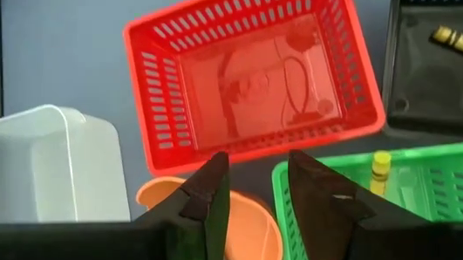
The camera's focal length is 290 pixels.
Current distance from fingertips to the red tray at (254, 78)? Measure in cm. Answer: It measures 13.4 cm.
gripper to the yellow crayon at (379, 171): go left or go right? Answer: Right for the yellow crayon at (379, 171).
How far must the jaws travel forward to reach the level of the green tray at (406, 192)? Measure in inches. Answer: That'd be 2.9 in.
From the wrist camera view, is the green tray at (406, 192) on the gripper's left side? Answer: No.
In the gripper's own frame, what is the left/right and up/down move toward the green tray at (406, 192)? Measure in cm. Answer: Move 11.4 cm to the right and 6.3 cm down.
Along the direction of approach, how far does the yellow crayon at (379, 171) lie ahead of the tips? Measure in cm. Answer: Something like 3.5 cm.
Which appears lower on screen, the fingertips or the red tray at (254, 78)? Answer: The fingertips are lower in the picture.
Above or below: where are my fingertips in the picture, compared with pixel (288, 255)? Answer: The fingertips appear above pixel (288, 255) in the picture.
